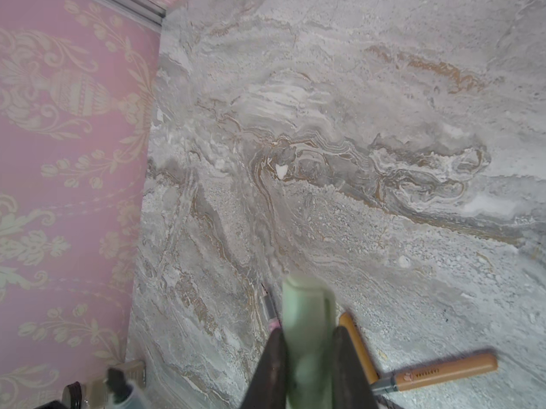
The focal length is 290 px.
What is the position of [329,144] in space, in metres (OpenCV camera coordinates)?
(0.065, -0.064, 0.317)

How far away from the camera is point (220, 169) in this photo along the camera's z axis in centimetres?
45.4

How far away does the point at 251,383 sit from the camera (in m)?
0.076

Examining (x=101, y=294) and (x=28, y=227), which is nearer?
(x=28, y=227)

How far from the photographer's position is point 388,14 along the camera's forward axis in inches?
10.70

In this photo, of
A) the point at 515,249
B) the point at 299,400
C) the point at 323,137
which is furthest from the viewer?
the point at 323,137

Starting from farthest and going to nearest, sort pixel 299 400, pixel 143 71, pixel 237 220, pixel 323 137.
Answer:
pixel 143 71 → pixel 237 220 → pixel 323 137 → pixel 299 400

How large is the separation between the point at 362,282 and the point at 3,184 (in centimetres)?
60.3

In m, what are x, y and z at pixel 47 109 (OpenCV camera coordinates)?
(-0.405, -0.165, 0.571)

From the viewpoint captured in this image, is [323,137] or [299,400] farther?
[323,137]

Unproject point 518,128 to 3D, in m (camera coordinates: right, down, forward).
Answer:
(0.188, -0.054, 0.197)

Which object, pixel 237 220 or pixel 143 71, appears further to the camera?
pixel 143 71

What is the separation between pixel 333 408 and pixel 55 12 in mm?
744

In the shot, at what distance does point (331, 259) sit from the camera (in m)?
0.310

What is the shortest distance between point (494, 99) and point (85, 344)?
0.774 metres

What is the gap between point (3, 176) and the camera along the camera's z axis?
0.541 metres

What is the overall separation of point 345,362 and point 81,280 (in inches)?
26.96

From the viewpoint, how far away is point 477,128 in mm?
216

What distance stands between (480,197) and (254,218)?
26.1cm

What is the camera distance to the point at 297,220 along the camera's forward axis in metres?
0.345

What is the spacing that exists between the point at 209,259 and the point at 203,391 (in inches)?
6.76

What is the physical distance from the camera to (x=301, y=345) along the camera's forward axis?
87mm

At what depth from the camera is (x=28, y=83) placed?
21.59 inches
